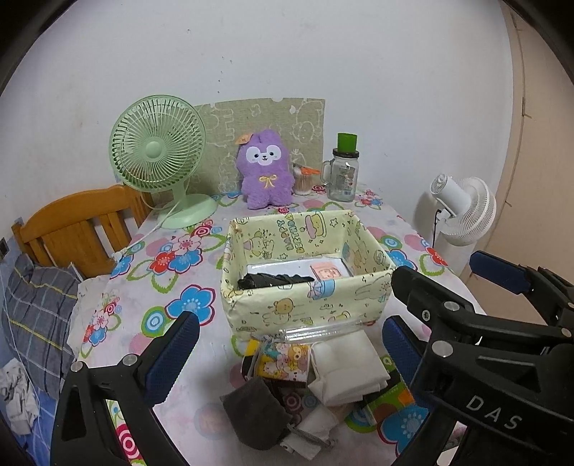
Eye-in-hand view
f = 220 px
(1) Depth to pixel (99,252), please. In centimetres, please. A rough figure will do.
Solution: around 64 centimetres
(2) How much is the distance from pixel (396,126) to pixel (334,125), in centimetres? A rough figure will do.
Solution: around 23 centimetres
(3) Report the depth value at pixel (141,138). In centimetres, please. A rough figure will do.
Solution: around 32 centimetres
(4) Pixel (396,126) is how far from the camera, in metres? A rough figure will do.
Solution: around 0.60 metres
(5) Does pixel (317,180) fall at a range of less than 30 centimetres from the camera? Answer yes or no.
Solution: no
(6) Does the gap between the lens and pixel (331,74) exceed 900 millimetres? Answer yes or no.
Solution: no
